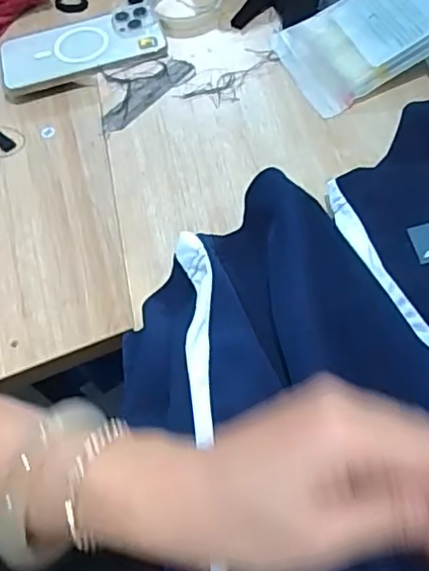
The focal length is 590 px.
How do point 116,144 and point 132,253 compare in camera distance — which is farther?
point 116,144

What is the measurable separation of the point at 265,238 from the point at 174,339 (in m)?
0.089

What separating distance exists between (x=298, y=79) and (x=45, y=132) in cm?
24.5

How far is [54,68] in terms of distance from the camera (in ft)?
1.902

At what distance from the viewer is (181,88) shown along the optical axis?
0.508 meters

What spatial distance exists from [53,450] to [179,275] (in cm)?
15.2

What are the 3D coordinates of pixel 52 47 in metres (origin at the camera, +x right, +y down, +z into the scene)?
(-0.163, -0.239, 0.585)

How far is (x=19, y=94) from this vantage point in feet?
1.908

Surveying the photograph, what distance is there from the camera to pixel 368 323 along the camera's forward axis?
1.217 feet

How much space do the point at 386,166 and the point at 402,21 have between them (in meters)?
0.150

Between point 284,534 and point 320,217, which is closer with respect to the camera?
point 284,534

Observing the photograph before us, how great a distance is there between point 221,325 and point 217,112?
206mm

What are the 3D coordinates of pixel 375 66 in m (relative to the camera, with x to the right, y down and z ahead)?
(0.134, -0.182, 0.462)

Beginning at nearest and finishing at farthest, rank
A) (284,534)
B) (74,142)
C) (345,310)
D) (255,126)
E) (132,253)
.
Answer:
(284,534)
(345,310)
(132,253)
(255,126)
(74,142)

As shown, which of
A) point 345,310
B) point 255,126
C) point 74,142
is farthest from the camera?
point 74,142

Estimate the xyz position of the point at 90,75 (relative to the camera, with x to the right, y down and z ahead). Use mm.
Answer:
(-122, -207, 577)

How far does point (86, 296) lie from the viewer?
1.563 ft

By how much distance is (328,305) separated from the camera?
0.378 m

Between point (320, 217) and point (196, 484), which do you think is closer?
point (196, 484)

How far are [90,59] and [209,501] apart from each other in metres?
0.460

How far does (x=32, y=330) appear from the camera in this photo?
474 millimetres

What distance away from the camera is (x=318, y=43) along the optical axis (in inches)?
19.44

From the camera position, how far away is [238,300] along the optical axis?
394 millimetres
